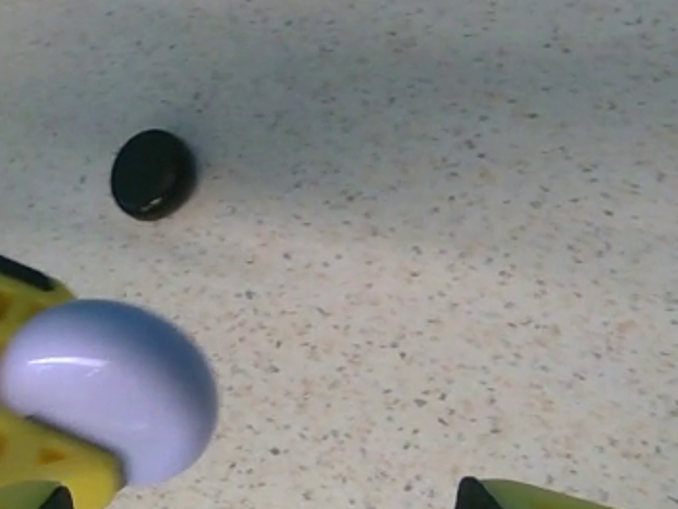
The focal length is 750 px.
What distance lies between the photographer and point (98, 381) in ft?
0.48

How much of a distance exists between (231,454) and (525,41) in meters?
0.23

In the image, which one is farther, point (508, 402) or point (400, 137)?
point (400, 137)

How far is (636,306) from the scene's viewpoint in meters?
0.30

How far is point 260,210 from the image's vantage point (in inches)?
14.65

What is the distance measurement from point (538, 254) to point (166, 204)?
182mm

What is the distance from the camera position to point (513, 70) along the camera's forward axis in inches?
13.27

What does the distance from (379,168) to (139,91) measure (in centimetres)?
15.9

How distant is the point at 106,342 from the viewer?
147mm

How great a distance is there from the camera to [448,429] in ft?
1.03

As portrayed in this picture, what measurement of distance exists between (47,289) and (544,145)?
219 mm

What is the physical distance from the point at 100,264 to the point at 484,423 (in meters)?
0.22

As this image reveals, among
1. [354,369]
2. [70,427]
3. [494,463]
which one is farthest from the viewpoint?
[354,369]

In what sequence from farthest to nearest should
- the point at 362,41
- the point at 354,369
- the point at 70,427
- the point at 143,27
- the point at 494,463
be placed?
the point at 143,27 > the point at 362,41 > the point at 354,369 > the point at 494,463 > the point at 70,427

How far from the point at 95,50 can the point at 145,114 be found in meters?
0.07

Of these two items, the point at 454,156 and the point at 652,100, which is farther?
the point at 454,156

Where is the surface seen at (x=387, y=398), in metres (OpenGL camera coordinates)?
(0.020, -0.061, -0.327)

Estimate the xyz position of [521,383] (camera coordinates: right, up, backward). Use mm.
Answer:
(71, -51, -307)

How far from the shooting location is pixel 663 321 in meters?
0.29

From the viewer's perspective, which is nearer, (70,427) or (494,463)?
(70,427)

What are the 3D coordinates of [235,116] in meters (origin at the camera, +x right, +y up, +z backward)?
(-0.055, 0.073, -0.390)

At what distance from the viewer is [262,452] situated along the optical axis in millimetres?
343

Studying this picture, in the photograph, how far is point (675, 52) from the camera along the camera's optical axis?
31.3 cm
